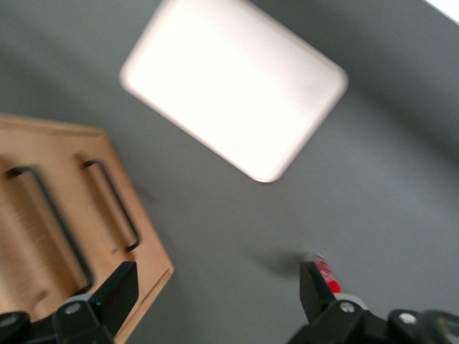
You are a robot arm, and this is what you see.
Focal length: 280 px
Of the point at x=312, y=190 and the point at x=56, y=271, the point at x=56, y=271 is higher.
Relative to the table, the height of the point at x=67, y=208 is 21 cm.
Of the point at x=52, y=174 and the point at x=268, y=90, the point at x=268, y=90 is lower.
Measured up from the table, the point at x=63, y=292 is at 28 cm.
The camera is 57 cm above the table.
